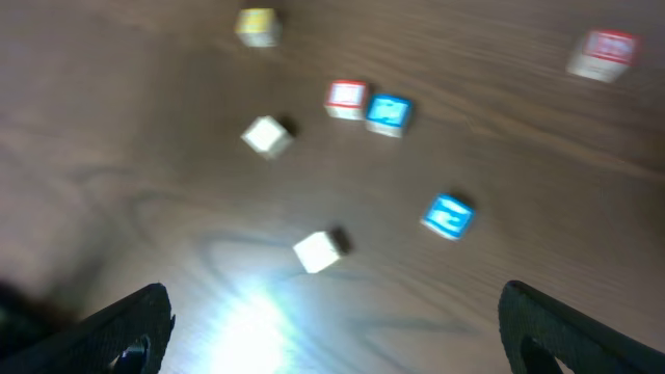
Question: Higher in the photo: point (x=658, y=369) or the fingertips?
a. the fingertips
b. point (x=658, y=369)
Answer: a

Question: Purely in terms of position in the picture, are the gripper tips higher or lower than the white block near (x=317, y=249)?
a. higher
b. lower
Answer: b

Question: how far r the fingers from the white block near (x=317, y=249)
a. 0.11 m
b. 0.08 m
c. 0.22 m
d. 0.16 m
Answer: c

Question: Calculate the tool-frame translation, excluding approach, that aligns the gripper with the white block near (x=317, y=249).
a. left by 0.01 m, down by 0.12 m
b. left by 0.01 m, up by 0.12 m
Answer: a

